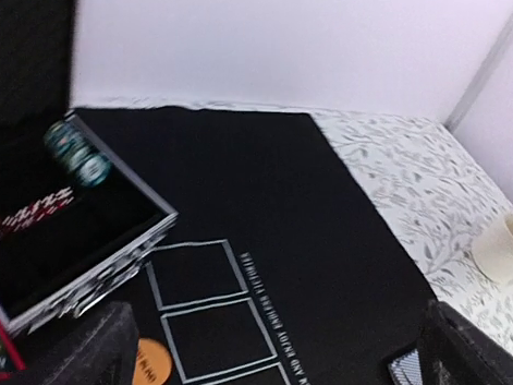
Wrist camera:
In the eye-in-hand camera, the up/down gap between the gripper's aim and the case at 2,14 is 0.075 m up.
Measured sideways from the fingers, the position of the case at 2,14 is 0.265 m left.
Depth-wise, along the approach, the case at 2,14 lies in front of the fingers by 0.237 m.
